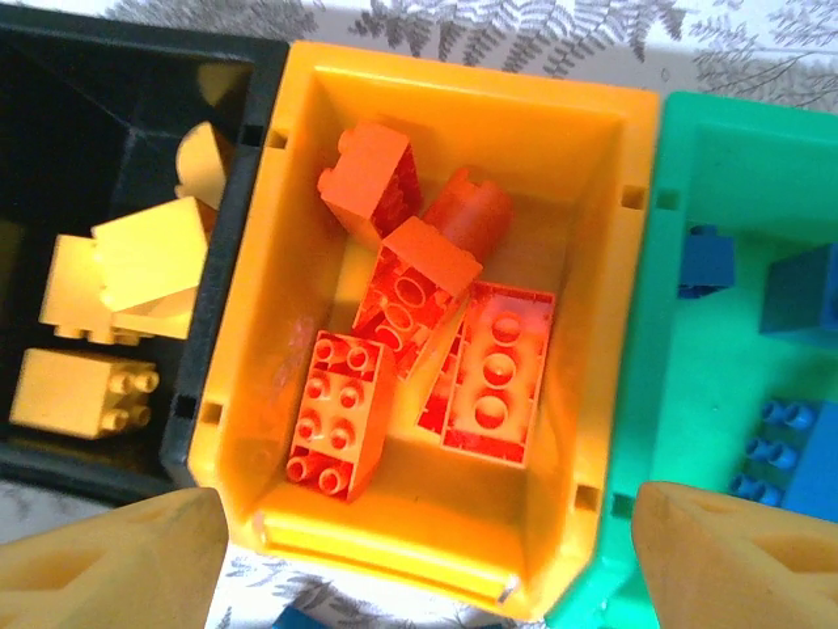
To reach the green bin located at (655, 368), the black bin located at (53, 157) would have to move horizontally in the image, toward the right.
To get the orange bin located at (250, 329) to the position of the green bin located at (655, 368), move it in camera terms 11.9cm right, 1.1cm down and 1.4cm back.
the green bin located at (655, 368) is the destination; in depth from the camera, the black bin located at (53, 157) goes closer
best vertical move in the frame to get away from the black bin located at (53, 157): down
